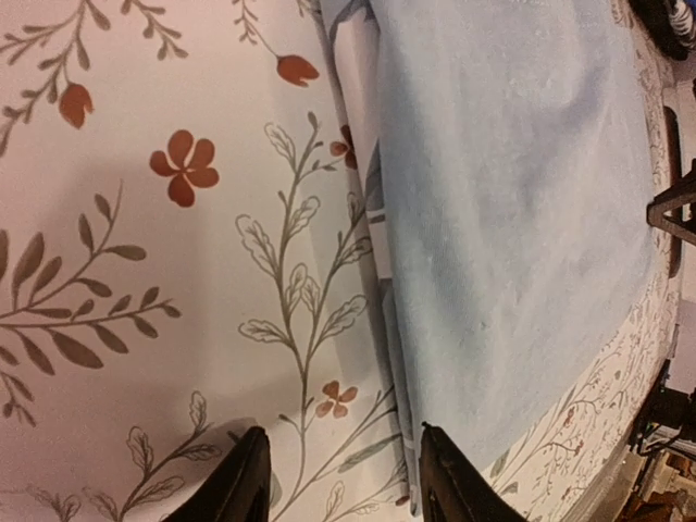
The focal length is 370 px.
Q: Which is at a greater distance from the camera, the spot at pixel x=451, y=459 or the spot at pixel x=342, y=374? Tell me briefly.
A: Probably the spot at pixel x=342, y=374.
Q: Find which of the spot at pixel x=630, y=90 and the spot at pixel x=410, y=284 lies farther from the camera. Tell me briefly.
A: Looks like the spot at pixel x=630, y=90.
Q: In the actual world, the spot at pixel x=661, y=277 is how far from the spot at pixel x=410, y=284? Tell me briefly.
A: Looks like 0.46 m.
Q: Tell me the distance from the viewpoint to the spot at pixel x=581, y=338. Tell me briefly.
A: Roughly 0.20 m from the viewpoint.
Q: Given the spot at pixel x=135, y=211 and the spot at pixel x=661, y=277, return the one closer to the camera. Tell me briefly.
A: It's the spot at pixel x=135, y=211.
